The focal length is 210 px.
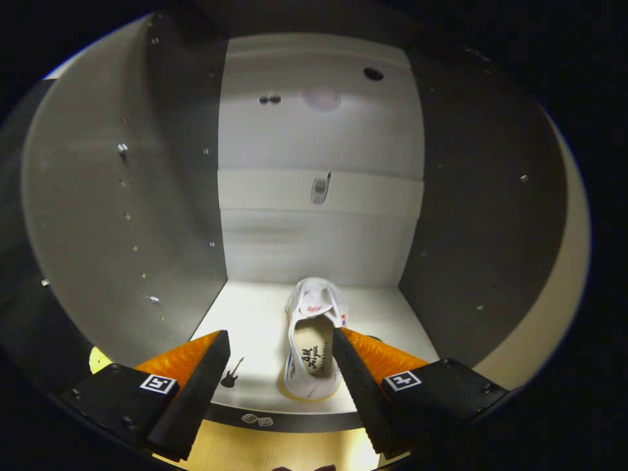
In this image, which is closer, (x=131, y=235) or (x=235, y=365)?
(x=131, y=235)

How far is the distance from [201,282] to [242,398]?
193mm

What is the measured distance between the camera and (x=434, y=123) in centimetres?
25.3

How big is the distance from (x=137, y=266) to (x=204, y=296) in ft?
0.51

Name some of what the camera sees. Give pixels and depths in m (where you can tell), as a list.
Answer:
- open shoe cabinet [316,137]: 0.303 m
- metal bracket [320,188]: 0.336 m
- white canvas shoe [311,340]
- cabinet floor [251,320]: 0.276 m

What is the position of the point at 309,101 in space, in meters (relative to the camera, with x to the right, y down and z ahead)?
(0.003, -0.245, 0.278)

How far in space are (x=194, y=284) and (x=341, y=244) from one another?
249mm

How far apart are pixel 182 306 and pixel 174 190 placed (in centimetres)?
16.0

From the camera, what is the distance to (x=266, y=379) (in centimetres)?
17.5

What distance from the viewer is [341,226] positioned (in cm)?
36.2

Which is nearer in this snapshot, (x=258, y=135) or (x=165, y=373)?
(x=165, y=373)

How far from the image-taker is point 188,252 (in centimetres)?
23.6

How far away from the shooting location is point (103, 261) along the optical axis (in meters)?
0.10

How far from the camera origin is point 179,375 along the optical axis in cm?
6.5

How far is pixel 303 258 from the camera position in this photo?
38.3 cm

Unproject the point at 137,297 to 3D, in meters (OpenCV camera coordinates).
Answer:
(-0.153, 0.063, 0.134)

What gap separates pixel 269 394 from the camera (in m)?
0.16

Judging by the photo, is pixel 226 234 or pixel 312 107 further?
pixel 226 234
